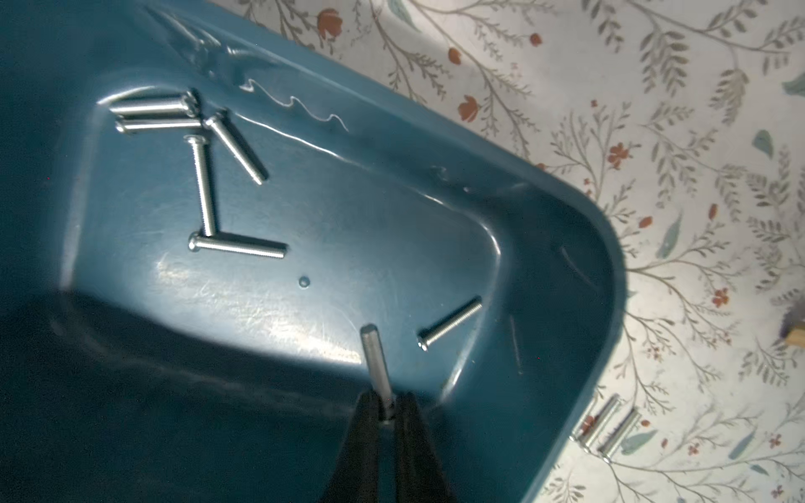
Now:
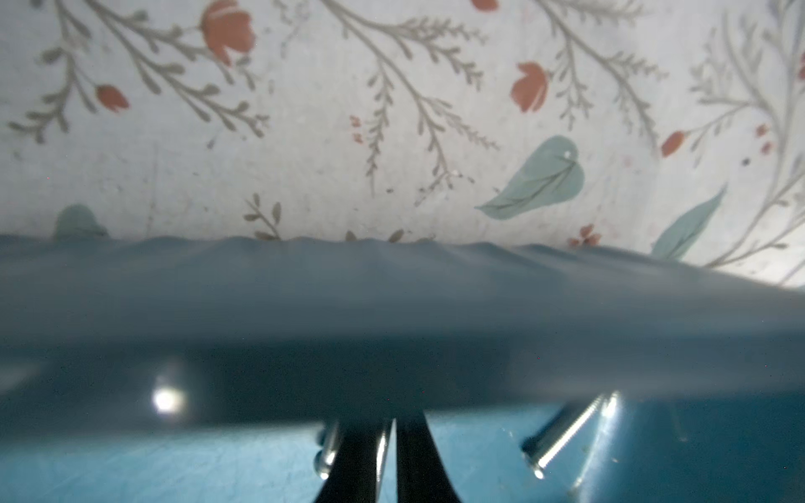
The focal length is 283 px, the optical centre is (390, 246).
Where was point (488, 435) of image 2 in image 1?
[398, 317]
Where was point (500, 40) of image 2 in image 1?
[456, 83]
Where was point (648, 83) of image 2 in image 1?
[526, 134]
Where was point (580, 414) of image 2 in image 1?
[457, 325]
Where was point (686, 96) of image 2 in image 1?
[544, 149]
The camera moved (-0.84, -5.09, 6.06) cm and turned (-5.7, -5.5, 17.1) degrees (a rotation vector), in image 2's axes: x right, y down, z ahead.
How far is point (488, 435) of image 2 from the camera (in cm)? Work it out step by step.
Same point in image 1: (398, 317)
Lens distortion: small, but non-square pixels can throw off triangulation
Depth: about 10.9 cm
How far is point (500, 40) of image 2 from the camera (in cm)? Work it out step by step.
Same point in image 1: (456, 83)
Lens distortion: small, but non-square pixels can throw off triangulation
Depth: about 7.5 cm
